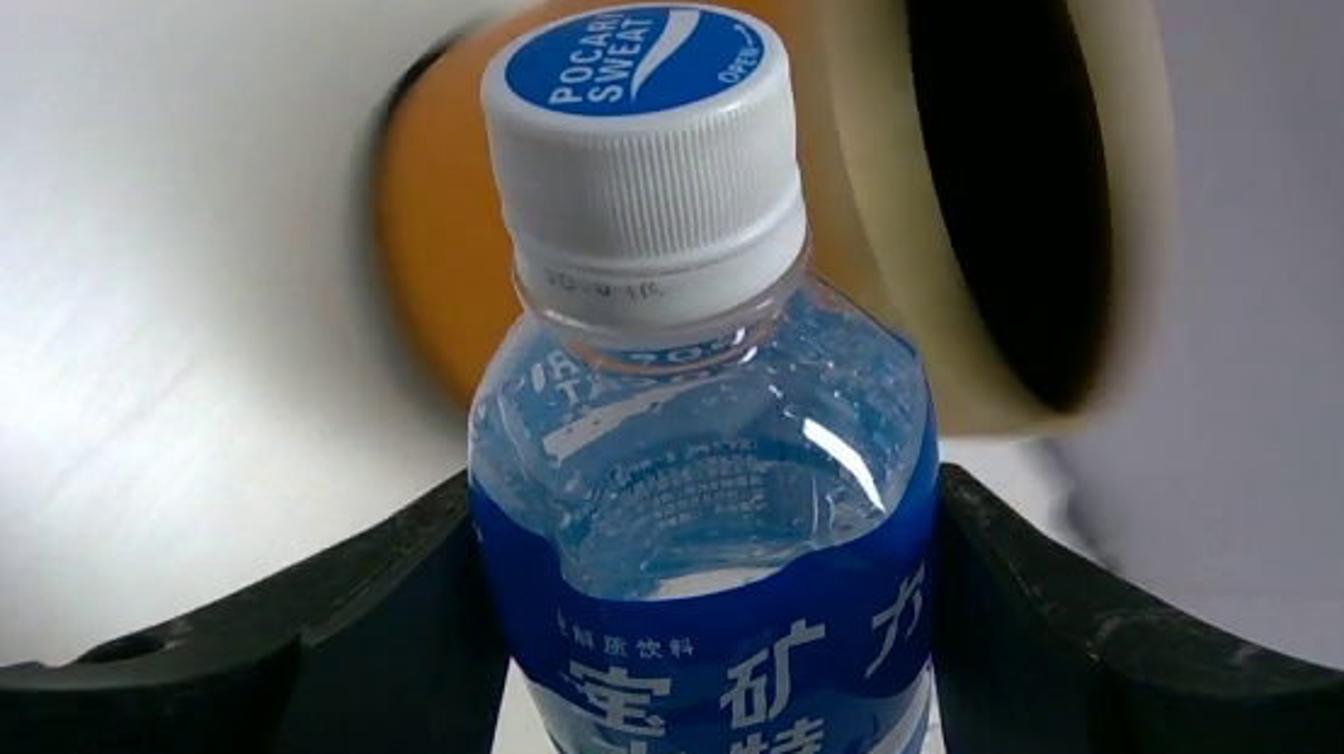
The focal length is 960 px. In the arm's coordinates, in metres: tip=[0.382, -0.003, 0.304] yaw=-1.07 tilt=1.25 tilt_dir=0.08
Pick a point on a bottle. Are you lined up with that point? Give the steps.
Bottle: pixel (707, 512)
Spot straight below the gripper: (100, 502)
Gap right in the image ≈ -0.036 m (measured parallel to the ground, though from here the point appears right of the landing spot)
Gap up in the image ≈ -0.007 m
Image right, in the arm's axes = (cos(yaw), sin(yaw)) = (cos(-1.07), sin(-1.07)) = (0.480, -0.877)
Image up, in the arm's axes = (-sin(yaw), cos(yaw)) = (0.877, 0.480)
Move = gap right × image right + gap up × image up = -0.036 × (0.480, -0.877) + (-0.007) × (0.877, 0.480) = (-0.023, 0.028) m
Goal = tip + move = (0.382, -0.003) + (-0.023, 0.028) = (0.359, 0.025) m
Distance to move = √((-0.023)² + 0.028²) = 0.036 m
Lined up (within 0.02 m)? 0.036 ≥ 0.02, so no
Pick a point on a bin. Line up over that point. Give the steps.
Bin: pixel (974, 149)
Spot straight below the gripper: (100, 502)
Gap right in the image ≈ 0.252 m
Gap up in the image ≈ 0.156 m
Image right, in the arm's axes = (cos(yaw), sin(yaw)) = (cos(-1.07), sin(-1.07)) = (0.480, -0.877)
Image up, in the arm's axes = (-sin(yaw), cos(yaw)) = (0.877, 0.480)
Move = gap right × image right + gap up × image up = 0.252 × (0.480, -0.877) + 0.156 × (0.877, 0.480) = (0.258, -0.146) m
Goal = tip + move = (0.382, -0.003) + (0.258, -0.146) = (0.640, -0.149) m
Distance to move = √(0.258² + (-0.146)²) = 0.296 m
Lined up already (within 0.02 m)? 0.296 ≥ 0.02, so no
